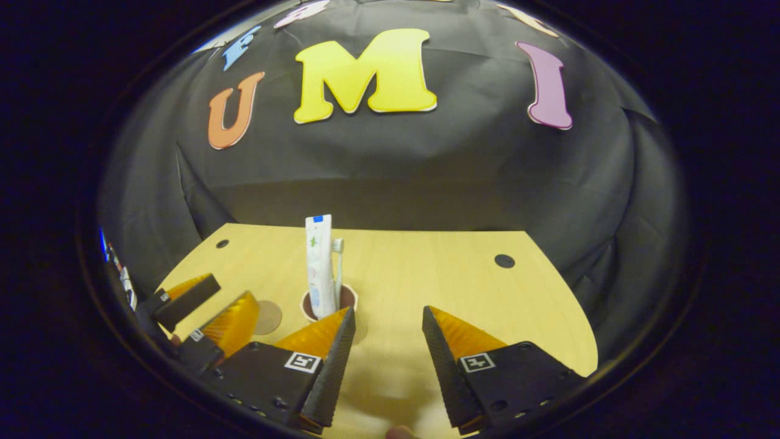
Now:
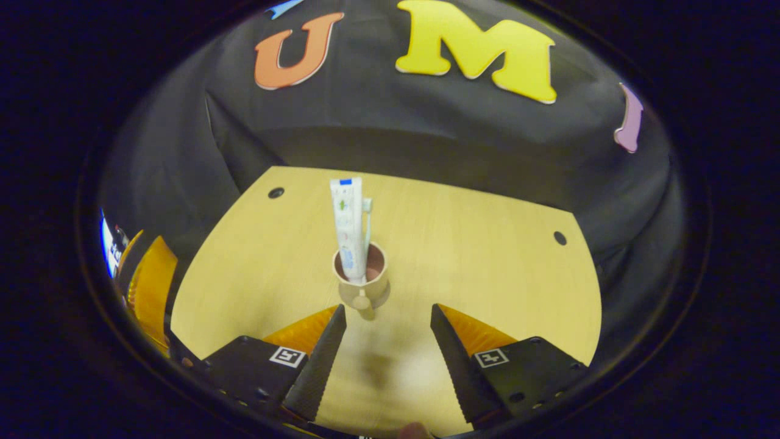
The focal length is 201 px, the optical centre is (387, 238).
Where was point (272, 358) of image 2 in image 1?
on the gripper
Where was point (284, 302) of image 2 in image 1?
hidden
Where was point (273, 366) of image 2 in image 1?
on the gripper
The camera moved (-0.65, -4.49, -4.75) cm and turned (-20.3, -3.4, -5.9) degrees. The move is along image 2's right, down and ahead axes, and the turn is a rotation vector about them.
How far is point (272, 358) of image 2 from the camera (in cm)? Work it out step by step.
Match in image 1: it moves with the camera, so can't triangulate
Estimated depth ≈ 6.1 cm
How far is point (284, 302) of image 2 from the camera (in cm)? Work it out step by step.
Match in image 1: hidden, so can't triangulate
Estimated depth ≈ 33.1 cm
